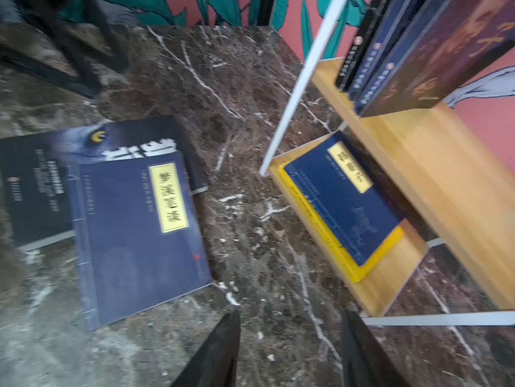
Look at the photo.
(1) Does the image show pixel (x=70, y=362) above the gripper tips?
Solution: Nope.
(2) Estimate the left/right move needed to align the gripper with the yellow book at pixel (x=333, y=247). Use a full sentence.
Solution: Measured left/right from the fingertips, the yellow book at pixel (x=333, y=247) sits 2.8 inches right.
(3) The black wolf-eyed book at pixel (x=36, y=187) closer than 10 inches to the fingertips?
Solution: Nope
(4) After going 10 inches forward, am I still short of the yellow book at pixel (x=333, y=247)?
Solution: Nope
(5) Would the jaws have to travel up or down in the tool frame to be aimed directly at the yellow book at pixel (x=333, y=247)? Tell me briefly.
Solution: Go down.
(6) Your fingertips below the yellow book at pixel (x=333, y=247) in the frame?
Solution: Yep.
